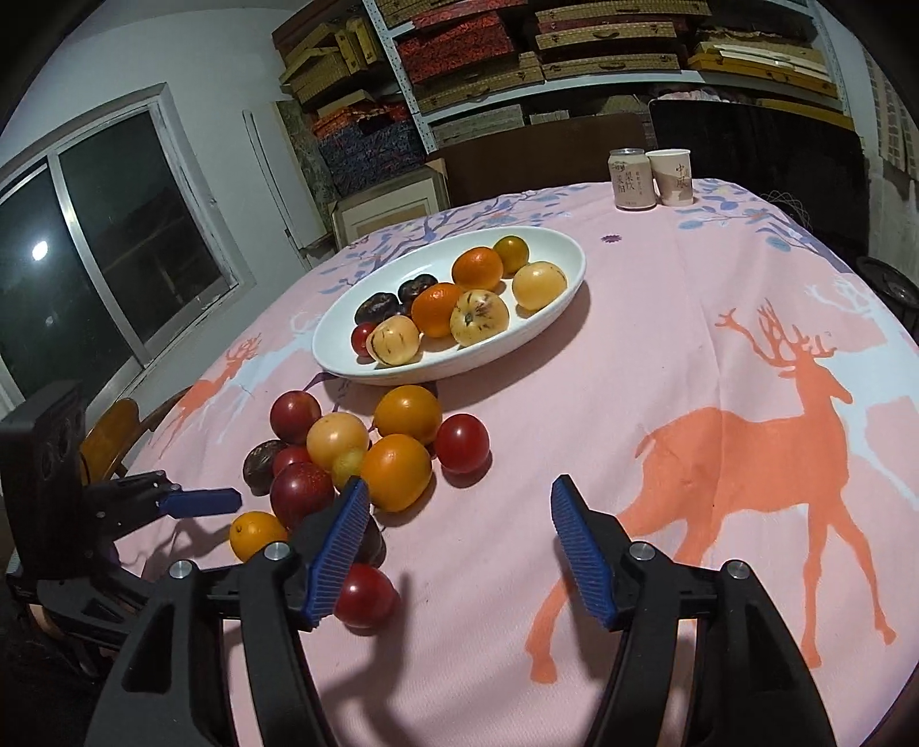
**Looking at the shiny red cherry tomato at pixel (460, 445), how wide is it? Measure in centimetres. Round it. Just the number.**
3

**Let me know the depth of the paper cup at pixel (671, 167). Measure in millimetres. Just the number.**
360

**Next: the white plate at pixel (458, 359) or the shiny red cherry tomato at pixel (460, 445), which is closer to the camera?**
shiny red cherry tomato

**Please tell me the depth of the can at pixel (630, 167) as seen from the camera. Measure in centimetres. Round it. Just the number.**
38

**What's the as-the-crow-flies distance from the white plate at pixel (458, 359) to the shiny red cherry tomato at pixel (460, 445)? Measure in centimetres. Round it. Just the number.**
6

